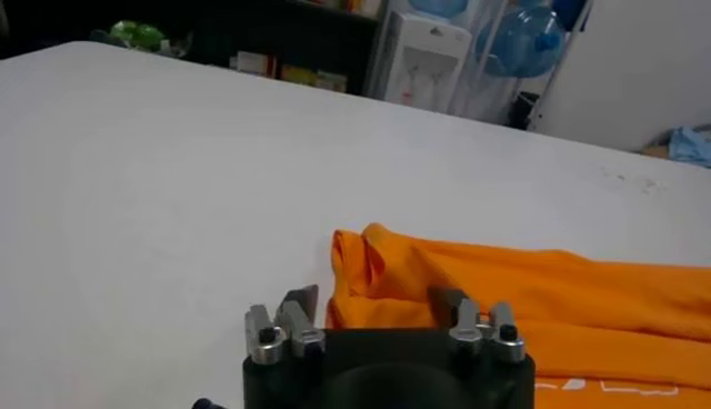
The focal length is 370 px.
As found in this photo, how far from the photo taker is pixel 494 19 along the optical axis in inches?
57.77

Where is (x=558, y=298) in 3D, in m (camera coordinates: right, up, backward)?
(0.150, -0.068, -0.273)

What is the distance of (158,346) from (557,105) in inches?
90.17

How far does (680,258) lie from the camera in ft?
1.25

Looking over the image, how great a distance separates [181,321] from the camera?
19.9 cm

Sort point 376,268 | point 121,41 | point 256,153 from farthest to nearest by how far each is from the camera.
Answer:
point 121,41
point 256,153
point 376,268

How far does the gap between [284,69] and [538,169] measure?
1.51m

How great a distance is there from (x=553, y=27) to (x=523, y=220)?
1474 mm

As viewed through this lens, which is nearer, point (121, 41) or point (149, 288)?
point (149, 288)

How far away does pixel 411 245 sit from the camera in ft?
0.89

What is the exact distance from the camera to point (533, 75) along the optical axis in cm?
152.6

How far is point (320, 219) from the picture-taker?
1.001ft

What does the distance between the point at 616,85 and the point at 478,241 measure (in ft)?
7.28

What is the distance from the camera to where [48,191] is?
0.26 meters

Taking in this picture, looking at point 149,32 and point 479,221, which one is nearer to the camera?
point 479,221

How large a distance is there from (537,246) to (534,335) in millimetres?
111

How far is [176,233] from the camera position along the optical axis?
254 millimetres

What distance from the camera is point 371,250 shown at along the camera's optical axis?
0.867ft

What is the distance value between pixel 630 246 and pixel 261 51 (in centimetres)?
176.5

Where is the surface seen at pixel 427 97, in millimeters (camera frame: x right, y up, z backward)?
(298, 484, -1596)

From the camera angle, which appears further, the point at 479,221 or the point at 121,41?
the point at 121,41

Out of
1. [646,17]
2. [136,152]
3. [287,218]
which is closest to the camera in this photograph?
[287,218]

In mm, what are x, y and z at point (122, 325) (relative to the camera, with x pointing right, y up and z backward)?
(-124, -62, -190)
